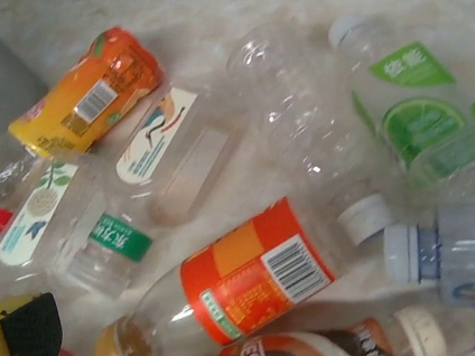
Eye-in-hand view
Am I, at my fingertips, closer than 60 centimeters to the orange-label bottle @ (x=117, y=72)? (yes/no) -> yes
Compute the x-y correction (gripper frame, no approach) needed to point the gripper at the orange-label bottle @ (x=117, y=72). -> left: 12.8 centimeters / down: 2.8 centimeters
